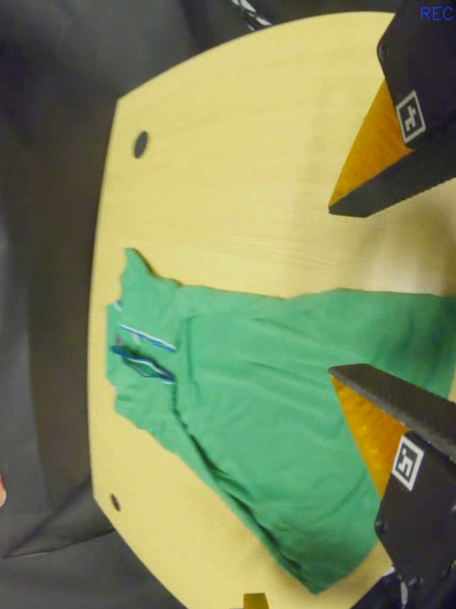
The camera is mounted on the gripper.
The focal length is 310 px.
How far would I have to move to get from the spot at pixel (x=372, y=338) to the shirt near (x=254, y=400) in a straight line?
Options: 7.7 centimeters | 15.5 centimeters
15.5 centimeters
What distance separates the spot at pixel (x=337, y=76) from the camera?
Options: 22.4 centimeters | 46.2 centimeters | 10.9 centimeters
22.4 centimeters
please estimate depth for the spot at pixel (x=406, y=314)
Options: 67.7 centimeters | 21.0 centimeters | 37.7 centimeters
21.0 centimeters
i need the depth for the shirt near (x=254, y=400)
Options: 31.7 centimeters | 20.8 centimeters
31.7 centimeters
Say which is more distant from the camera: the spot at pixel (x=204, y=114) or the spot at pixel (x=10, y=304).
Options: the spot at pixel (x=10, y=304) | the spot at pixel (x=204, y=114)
the spot at pixel (x=10, y=304)
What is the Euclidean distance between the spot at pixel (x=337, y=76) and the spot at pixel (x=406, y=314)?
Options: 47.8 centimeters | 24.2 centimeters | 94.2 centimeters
24.2 centimeters
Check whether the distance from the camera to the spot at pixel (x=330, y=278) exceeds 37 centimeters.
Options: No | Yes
No
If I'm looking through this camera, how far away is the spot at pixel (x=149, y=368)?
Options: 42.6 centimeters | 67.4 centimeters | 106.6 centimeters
42.6 centimeters
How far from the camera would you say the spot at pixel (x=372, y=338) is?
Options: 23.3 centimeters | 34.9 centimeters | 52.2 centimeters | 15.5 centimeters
23.3 centimeters
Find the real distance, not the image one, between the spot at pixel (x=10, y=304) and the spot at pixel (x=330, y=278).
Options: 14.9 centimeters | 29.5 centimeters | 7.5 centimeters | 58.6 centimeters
58.6 centimeters
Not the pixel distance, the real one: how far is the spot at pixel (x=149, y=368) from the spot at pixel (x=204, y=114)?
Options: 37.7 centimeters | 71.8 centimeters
37.7 centimeters
